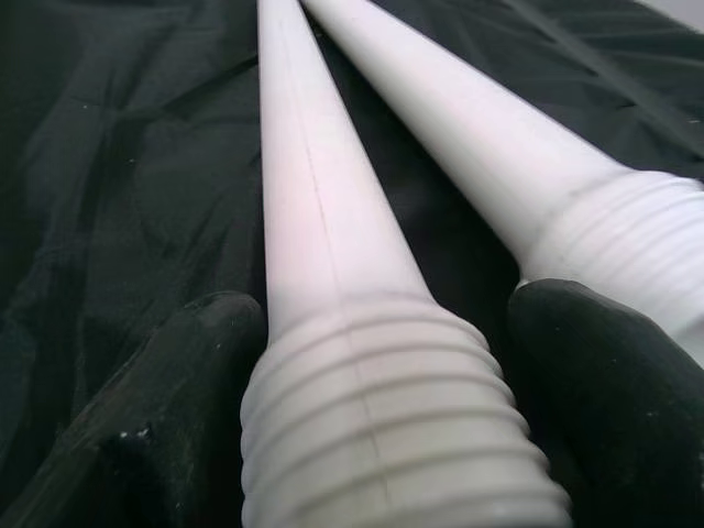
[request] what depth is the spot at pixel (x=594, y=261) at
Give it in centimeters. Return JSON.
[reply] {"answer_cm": 9.1}
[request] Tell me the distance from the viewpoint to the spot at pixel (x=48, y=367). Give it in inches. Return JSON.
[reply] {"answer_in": 4.1}
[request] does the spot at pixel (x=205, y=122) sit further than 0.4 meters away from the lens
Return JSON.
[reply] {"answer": false}
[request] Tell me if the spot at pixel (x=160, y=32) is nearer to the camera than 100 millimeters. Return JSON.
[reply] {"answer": false}
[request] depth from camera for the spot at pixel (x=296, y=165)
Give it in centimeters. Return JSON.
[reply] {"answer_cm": 11.8}
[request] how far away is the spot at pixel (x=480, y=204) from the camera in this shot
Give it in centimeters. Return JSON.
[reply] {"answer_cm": 13.1}
